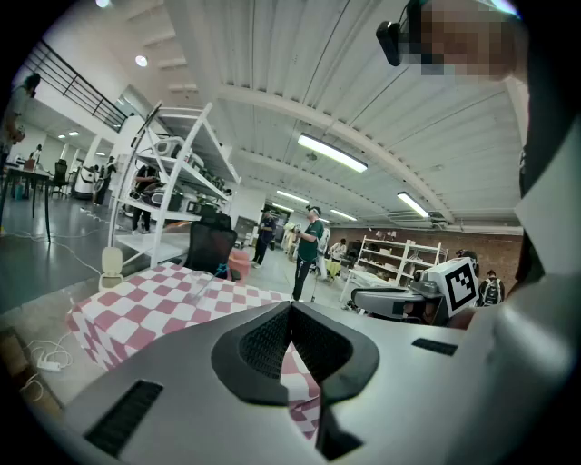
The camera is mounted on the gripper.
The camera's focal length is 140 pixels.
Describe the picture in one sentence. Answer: A wide-angle gripper view of a large workshop or lab, with a red-and-white checkered tablecloth in front, white shelving, and several people standing in the background.
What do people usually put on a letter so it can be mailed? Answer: A postage stamp
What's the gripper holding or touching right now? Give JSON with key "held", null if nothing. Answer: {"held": null}
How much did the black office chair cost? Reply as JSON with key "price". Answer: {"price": "can't tell from the photo"}
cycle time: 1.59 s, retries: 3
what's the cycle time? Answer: The cycle time is 1.59 s.
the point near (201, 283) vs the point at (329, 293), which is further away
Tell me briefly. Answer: My answer is the point at (329, 293).
